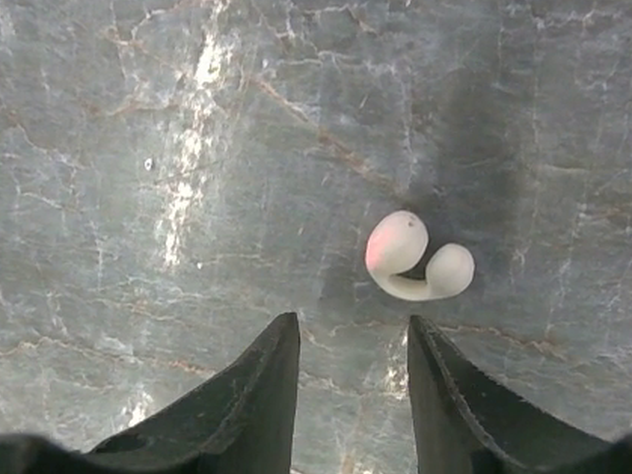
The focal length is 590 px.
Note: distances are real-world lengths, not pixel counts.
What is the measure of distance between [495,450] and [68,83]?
0.468ft

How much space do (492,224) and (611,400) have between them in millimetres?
63

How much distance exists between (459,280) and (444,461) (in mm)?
73

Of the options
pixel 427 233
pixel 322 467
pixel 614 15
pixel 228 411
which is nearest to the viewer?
pixel 228 411

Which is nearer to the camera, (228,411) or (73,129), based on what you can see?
(228,411)

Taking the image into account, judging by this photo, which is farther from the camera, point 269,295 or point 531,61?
point 269,295

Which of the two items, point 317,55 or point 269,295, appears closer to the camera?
point 317,55

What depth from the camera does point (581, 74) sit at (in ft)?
0.45

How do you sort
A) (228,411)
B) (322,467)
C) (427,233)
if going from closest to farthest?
(228,411) < (427,233) < (322,467)

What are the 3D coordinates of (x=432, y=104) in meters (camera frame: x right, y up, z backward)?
(0.029, 0.033, -0.145)

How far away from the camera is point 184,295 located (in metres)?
0.17

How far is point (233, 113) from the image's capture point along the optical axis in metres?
0.15

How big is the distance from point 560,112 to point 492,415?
87 mm

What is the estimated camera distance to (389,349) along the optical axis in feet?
0.55

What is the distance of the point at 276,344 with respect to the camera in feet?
0.39

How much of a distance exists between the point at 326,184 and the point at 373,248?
0.068 ft

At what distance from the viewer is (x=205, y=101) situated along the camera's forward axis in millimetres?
155

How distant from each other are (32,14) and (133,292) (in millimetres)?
78

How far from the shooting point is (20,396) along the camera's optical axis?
0.20 metres

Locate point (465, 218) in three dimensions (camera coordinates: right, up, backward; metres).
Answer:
(0.039, 0.005, -0.152)

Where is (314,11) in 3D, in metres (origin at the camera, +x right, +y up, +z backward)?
(0.000, 0.054, -0.143)

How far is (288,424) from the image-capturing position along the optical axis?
12.9 centimetres

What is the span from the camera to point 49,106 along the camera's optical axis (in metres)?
0.16
